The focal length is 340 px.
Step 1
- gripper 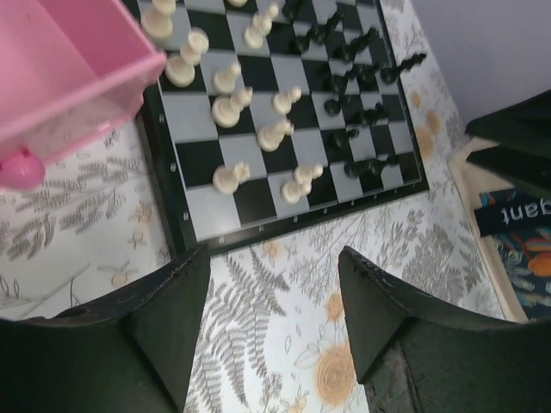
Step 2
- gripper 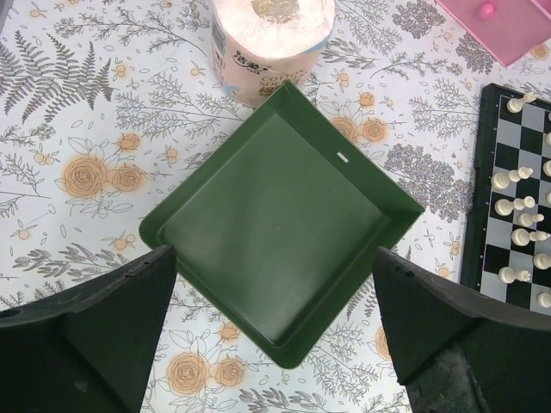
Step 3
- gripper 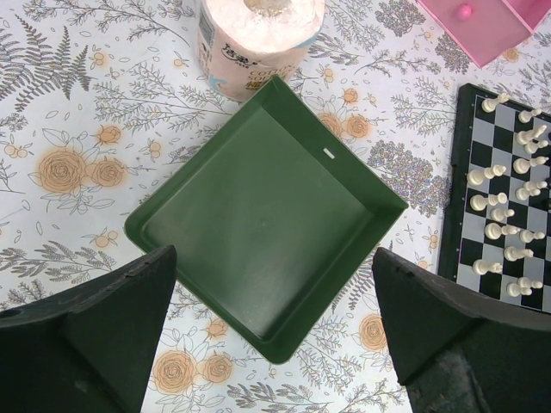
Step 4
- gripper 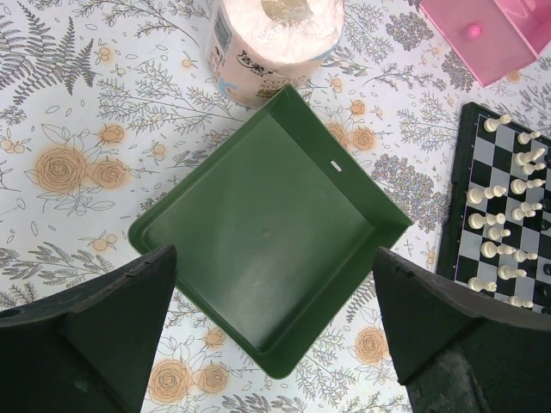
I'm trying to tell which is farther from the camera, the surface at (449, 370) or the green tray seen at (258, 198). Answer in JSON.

{"value": "green tray seen at (258, 198)"}

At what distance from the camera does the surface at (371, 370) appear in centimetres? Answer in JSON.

{"value_cm": 37.1}

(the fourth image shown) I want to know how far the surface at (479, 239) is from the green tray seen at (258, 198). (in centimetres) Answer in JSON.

{"value_cm": 28.3}

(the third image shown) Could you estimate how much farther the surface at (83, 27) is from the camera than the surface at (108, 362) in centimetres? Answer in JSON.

{"value_cm": 25.2}

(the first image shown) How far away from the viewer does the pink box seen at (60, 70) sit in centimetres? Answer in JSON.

{"value_cm": 19.8}

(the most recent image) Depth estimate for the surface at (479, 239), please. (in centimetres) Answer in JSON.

{"value_cm": 41.5}

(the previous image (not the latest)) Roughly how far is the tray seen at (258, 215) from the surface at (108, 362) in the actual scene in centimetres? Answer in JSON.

{"value_cm": 27.0}

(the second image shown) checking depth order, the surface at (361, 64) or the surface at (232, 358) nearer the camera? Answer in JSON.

{"value": "surface at (232, 358)"}

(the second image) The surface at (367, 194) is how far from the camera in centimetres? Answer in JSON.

{"value_cm": 37.2}

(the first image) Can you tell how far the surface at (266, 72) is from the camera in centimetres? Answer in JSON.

{"value_cm": 26.2}

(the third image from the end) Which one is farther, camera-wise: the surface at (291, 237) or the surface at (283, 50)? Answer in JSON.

{"value": "surface at (291, 237)"}

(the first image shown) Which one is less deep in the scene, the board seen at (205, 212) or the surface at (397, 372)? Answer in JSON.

{"value": "surface at (397, 372)"}

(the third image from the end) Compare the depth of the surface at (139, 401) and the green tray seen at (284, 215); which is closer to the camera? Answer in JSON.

{"value": "surface at (139, 401)"}

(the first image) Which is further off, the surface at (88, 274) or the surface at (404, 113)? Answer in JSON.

{"value": "surface at (404, 113)"}

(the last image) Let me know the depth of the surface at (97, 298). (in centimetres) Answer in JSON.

{"value_cm": 8.5}

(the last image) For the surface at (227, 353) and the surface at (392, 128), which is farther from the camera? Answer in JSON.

{"value": "surface at (392, 128)"}

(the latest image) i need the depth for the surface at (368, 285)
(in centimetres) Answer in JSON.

{"value_cm": 38.2}

